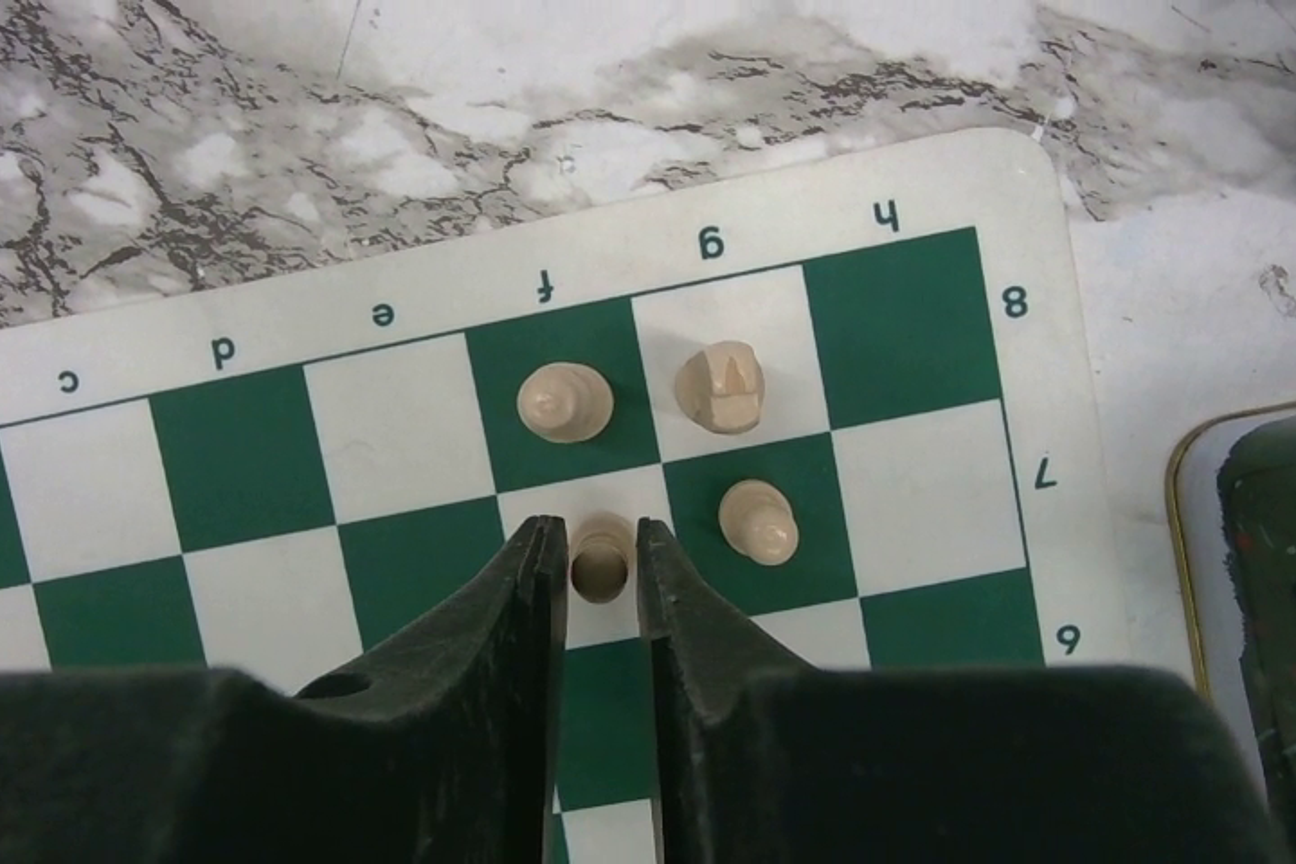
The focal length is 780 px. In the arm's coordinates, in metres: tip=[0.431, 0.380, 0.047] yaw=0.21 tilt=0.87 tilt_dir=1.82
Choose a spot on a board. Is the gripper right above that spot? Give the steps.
Board: at (200, 477)
Spot straight below the gripper: (606, 525)
Offset right in the image ≈ -0.093 m
Offset up in the image ≈ 0.011 m
Image right, in the arm's axes = (cos(yaw), sin(yaw)) = (cos(0.21), sin(0.21)) = (0.978, 0.208)
Image up, in the arm's axes = (-sin(yaw), cos(yaw)) = (-0.208, 0.978)
Move = offset right × image right + offset up × image up = -0.093 × (0.978, 0.208) + 0.011 × (-0.208, 0.978) = (-0.093, -0.009) m
New position = tip + move = (0.431, 0.380) + (-0.093, -0.009) = (0.338, 0.371) m
Distance to move = √((-0.093)² + (-0.009)²) = 0.093 m
Lined up (within 0.02 m)? 0.093 ≥ 0.02, so no
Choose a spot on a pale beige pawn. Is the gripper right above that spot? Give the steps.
Pale beige pawn: at (758, 526)
Spot straight below the gripper: (606, 525)
Offset right in the image ≈ 0.030 m
Offset up in the image ≈ 0.002 m
Image right, in the arm's axes = (cos(yaw), sin(yaw)) = (cos(0.21), sin(0.21)) = (0.978, 0.208)
Image up, in the arm's axes = (-sin(yaw), cos(yaw)) = (-0.208, 0.978)
Move = offset right × image right + offset up × image up = 0.030 × (0.978, 0.208) + 0.002 × (-0.208, 0.978) = (0.029, 0.008) m
New position = tip + move = (0.431, 0.380) + (0.029, 0.008) = (0.460, 0.388) m
Distance to move = √(0.029² + 0.008²) = 0.030 m
Lined up (within 0.02 m)? 0.030 ≥ 0.02, so no
